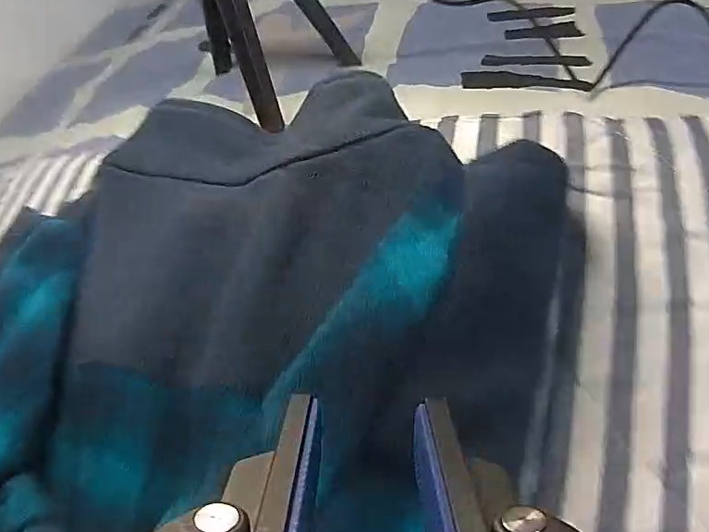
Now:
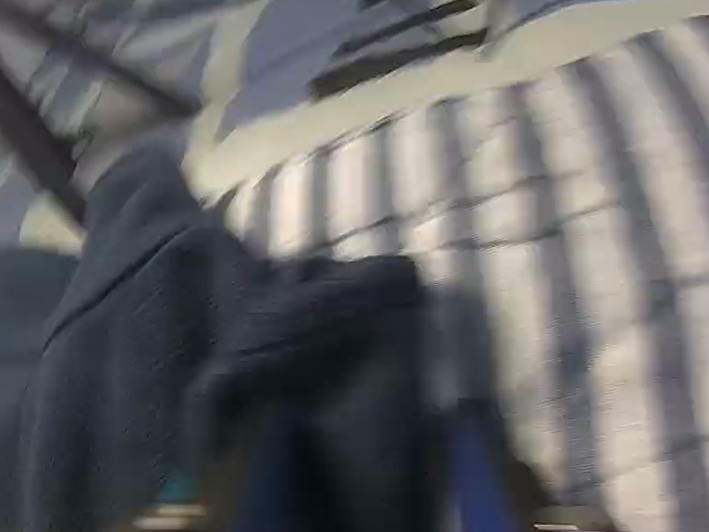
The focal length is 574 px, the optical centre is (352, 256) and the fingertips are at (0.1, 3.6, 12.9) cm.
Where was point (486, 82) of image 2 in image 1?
[593, 112]
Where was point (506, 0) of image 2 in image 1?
[609, 68]
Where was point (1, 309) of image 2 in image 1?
[188, 145]
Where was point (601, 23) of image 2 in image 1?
[667, 102]
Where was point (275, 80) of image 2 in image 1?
[429, 63]
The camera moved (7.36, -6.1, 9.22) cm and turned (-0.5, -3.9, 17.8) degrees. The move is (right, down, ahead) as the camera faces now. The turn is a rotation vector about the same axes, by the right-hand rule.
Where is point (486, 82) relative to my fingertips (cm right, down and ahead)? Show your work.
Same point in image 1: (593, 112)
Lens distortion: too large to triangulate
Estimated depth ≈ 18.8 cm
Right of the camera ≈ 4.6 cm
Down from the camera ≈ -6.0 cm
Offset = (right, down, depth) − fingertips = (4.6, -6.0, 18.8) − (0.1, 3.6, 12.9) = (4.5, -9.6, 5.9) cm
Would the fingertips close on that exact spot? no
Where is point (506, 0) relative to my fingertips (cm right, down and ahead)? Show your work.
Same point in image 1: (609, 68)
Lens distortion: too large to triangulate
Estimated depth ≈ 21.2 cm
Right of the camera ≈ 6.3 cm
Down from the camera ≈ -10.5 cm
Offset = (right, down, depth) − fingertips = (6.3, -10.5, 21.2) − (0.1, 3.6, 12.9) = (6.2, -14.1, 8.3) cm
Would the fingertips close on that exact spot? no
